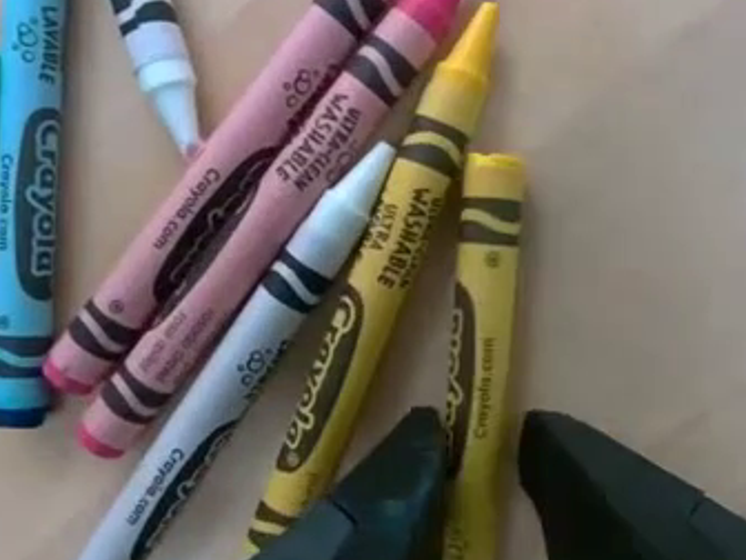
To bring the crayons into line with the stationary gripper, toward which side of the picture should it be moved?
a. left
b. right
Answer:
b. right
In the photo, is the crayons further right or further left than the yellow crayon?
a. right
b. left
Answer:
b. left
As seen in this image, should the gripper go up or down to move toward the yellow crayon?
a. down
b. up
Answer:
b. up
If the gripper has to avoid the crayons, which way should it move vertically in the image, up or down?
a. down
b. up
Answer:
a. down
